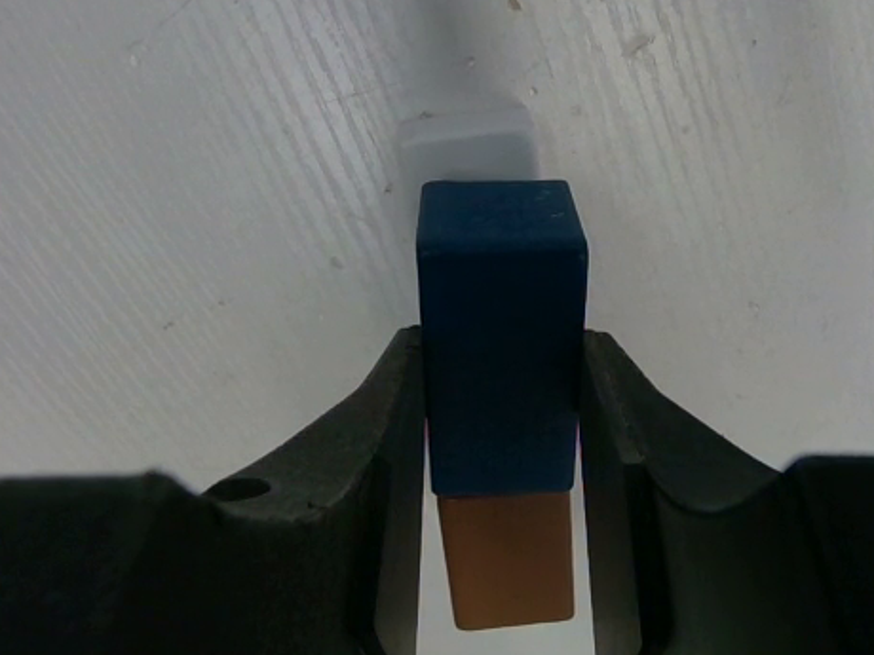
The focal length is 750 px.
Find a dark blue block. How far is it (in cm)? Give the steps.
Position in the image: (500, 243)
Opposite edges: (422, 340), (582, 337)
Apparent size = √((582 - 422)² + (340 - 337)²) = 160 px
Physical size ≈ 2.9 cm
Distance from the camera = focal length · physical size / apparent size = 750 · 2.9 / 160 = 13.6 cm
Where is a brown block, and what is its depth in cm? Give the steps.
Position in the image: (506, 543)
Opposite edges: (448, 564), (571, 558)
Apparent size = √((571 - 448)² + (564 - 558)²) = 123 px
Physical size ≈ 2.6 cm
Distance from the camera = focal length · physical size / apparent size = 750 · 2.6 / 123 = 15.9 cm
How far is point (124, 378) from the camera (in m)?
0.193
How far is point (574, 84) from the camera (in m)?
0.167
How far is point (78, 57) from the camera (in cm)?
15.8
